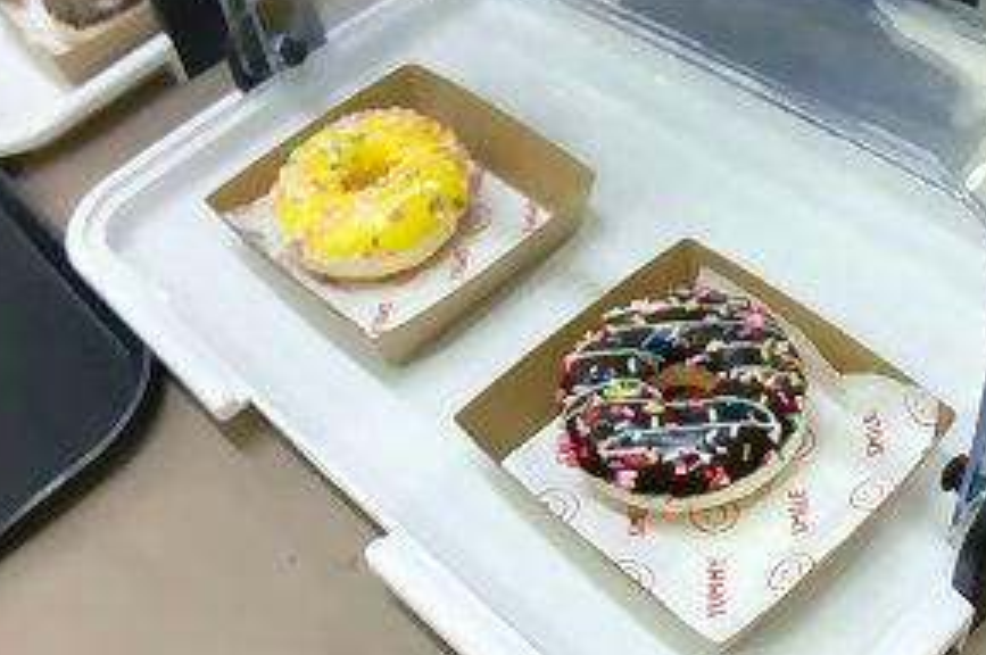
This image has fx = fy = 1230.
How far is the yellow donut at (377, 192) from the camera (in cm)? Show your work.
Actual size ≈ 8.7 cm
Opposite edges: (295, 247), (454, 141)
Apparent size = sqrt((454 - 295)^2 + (247 - 141)^2) = 191 px
Distance = focal length * actual size / apparent size = 1230 * 8.7 / 191 = 56.0 cm
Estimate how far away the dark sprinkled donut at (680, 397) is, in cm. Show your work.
Actual size ≈ 9.1 cm
Opposite edges: (570, 436), (800, 359)
Apparent size = sqrt((800 - 570)^2 + (436 - 359)^2) = 243 px
Distance = focal length * actual size / apparent size = 1230 * 9.1 / 243 = 46.1 cm
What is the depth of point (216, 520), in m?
0.488
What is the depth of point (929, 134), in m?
0.323
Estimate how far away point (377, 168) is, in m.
0.563
